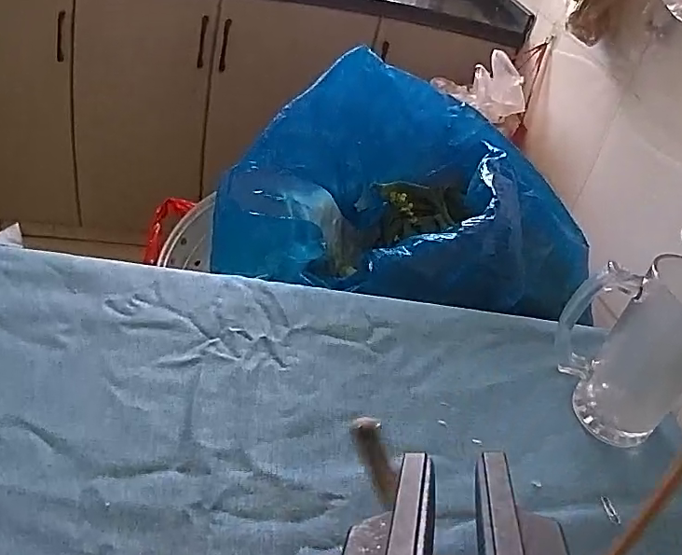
is the camera less than 900 millimetres away from the spot at (335,55)
Reply YES or NO. -> NO
What's the as-the-crow-flies distance from the spot at (201,534) to the spot at (102,174)? No need to be exact. Spell it out. -> one thousand three hundred thirty-nine millimetres
Tell me the distance between the camera and the spot at (102,174). No need to be exact. Spell it out. -> one thousand four hundred fifty-two millimetres
Next: the spot at (433,150) or the spot at (125,510), which is closer to the camera? -> the spot at (125,510)
Tell me the distance from the viewpoint to the spot at (201,534). No need to be exact. Spell it out. -> three hundred eighteen millimetres
need distance the spot at (335,55) to the spot at (324,28)
No need to be exact. Spell it out. -> seventy-two millimetres
Taking depth into account, what's the distance between the spot at (433,150) and the spot at (33,431)? No need to be exact. Spell it out. -> five hundred sixty-seven millimetres
